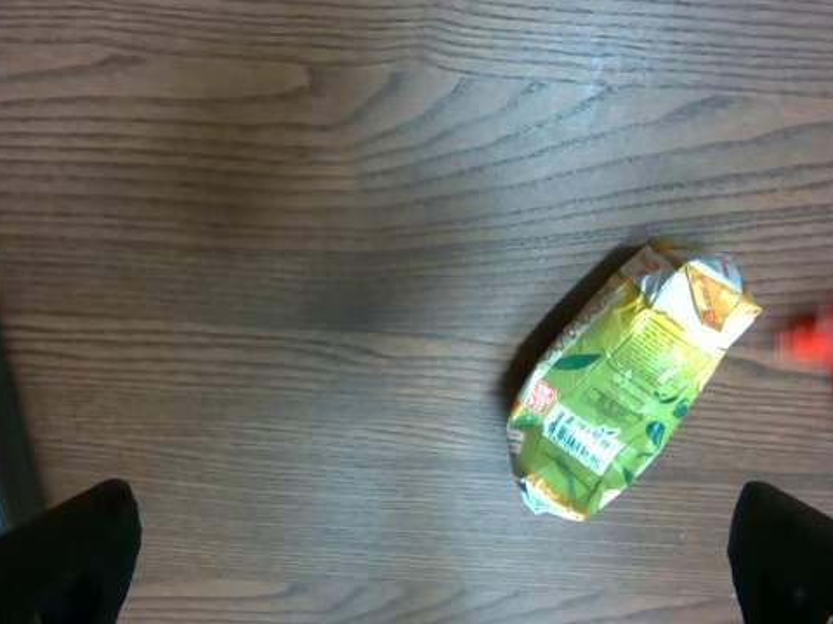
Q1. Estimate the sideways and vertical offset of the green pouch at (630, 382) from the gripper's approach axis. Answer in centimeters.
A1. right: 8.9, down: 6.2

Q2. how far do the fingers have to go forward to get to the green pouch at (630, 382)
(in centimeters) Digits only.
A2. 13.6

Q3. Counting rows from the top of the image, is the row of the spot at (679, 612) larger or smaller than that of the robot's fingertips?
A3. larger

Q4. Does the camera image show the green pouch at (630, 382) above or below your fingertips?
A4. above

